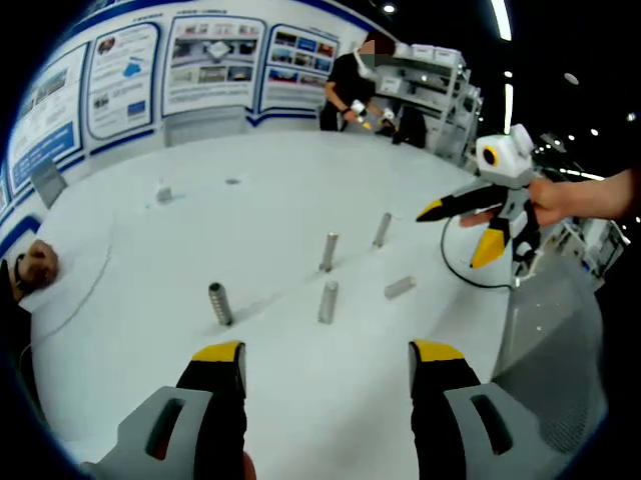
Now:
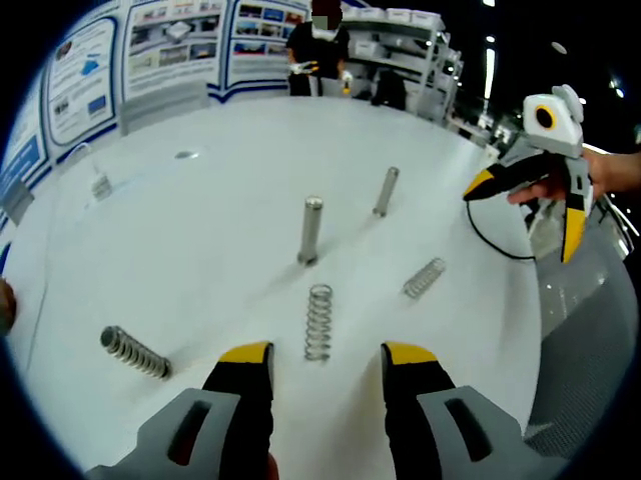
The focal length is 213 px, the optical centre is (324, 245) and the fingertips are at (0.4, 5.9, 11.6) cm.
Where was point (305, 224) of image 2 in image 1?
[326, 246]
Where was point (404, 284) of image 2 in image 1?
[384, 288]
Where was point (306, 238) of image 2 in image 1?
[326, 255]
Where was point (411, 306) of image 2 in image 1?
[386, 304]
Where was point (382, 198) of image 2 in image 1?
[379, 234]
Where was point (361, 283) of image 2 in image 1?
[357, 287]
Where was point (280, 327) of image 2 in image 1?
[299, 311]
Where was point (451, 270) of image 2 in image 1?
[419, 286]
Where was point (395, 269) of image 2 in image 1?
[382, 281]
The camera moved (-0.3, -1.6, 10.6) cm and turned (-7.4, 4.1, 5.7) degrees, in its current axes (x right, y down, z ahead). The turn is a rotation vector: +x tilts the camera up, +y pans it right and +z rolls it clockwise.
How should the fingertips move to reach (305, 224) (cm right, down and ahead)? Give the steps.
Match in image 1: (326, 246)
Lens distortion: small
Corrected for the turn = (326, 246) rotated by (7.4, -4.1, -5.7) degrees = (309, 219)
Shift in y = 219 - 224 = -5 px, too small to triangulate
Depth by eye ≈ 14.4 cm
Right of the camera = (x - centre x) · depth / focal length = (305 - 324) · 14.4 / 213 = -1.3 cm
Down from the camera = (y - centre y) · depth / focal length = (224 - 245) · 14.4 / 213 = -1.4 cm
From the fingertips = (right, down, depth) - fingertips = (-1.3, -1.4, 14.4) - (0.4, 5.9, 11.6) = (-1.7, -7.3, 2.8) cm
Would closing now pinch that exact spot? no
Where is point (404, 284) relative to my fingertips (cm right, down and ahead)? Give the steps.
Match in image 1: (384, 288)
Lens distortion: small
Corrected for the turn = (384, 288) rotated by (7.4, -4.1, -5.7) degrees = (370, 254)
Shift in x = 370 - 404 = -34 px
Pixels from centre = 370 - 324 = 46 px
Depth = (focal length · move right - pixels from centre · move ahead) / shift = (213 · (-0.3) - 46 · 10.6) / (-34) = (-63.9 - 487.6) / (-34) = -551.5 / (-34) = 16.2 cm
Right of the camera ≈ 6.5 cm
Down from the camera ≈ 3.2 cm
From the fingertips = (right, down, depth) - fingertips = (6.5, 3.2, 16.2) - (0.4, 5.9, 11.6) = (6.1, -2.7, 4.6) cm
Would closing now pinch that exact spot? no
